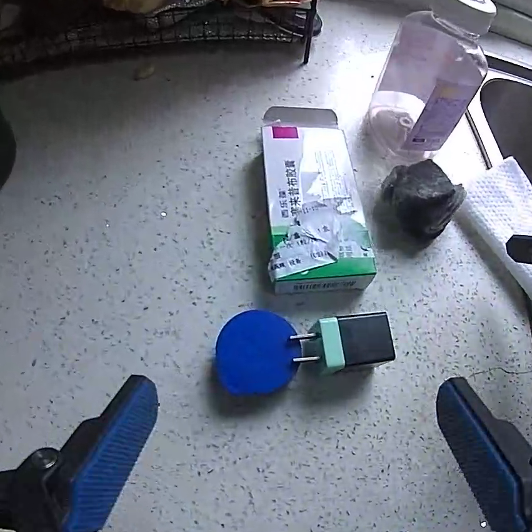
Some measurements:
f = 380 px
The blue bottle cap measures 4.7 cm across.
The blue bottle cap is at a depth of 20.6 cm.
